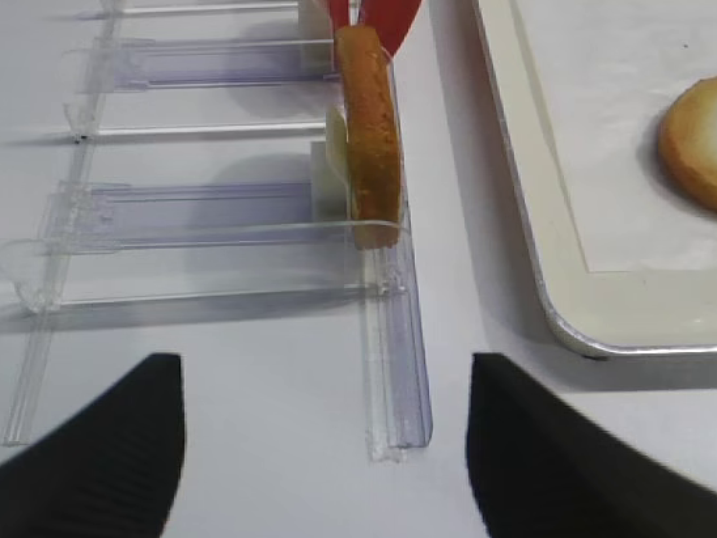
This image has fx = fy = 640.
approach-axis distance from the gripper tips to the cream rectangular tray at [635, 312] (centimeters): 16.4
the cream rectangular tray at [635, 312] lateral displacement from the fingertips (centimeters; use signs: + is left): -14.5
